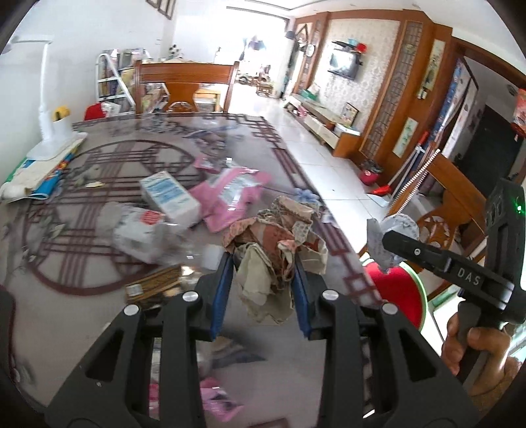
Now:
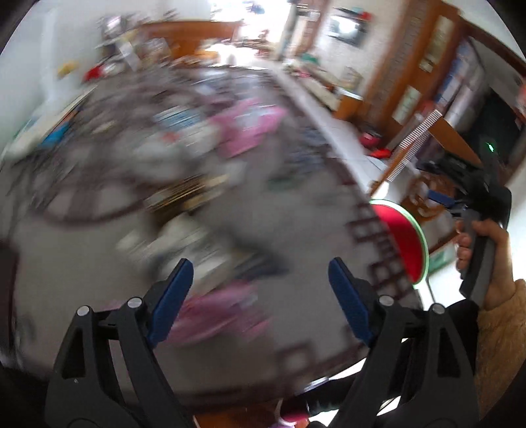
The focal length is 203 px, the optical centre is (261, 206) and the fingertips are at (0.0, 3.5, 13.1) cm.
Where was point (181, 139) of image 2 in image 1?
[162, 217]
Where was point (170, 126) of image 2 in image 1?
[154, 197]
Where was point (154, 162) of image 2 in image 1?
[135, 243]
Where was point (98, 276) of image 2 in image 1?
[88, 347]
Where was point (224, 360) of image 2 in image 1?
out of view
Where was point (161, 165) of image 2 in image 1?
[143, 247]
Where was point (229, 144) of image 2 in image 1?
[214, 219]
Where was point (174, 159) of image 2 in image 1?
[155, 243]
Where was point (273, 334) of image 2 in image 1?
[250, 412]
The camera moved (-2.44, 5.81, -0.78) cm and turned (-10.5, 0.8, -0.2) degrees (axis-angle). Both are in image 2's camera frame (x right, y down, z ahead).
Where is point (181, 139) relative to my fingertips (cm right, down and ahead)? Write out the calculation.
Match in image 1: (162, 217)
Lens distortion: too large to triangulate
Depth ≈ 24.7 cm
Right of the camera ≈ -10.7 cm
Down from the camera ≈ -9.1 cm
Offset = (right, down, depth) − fingertips = (-10.7, -9.1, 24.7) − (0.0, 3.5, 13.1) = (-10.7, -12.6, 11.6) cm
Between the fingers? no
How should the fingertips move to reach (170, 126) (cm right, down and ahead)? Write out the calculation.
Match in image 1: (154, 197)
Lens distortion: too large to triangulate
Depth ≈ 26.2 cm
Right of the camera ≈ -13.5 cm
Down from the camera ≈ -11.8 cm
Offset = (right, down, depth) − fingertips = (-13.5, -11.8, 26.2) − (0.0, 3.5, 13.1) = (-13.5, -15.3, 13.1) cm
Between the fingers? no
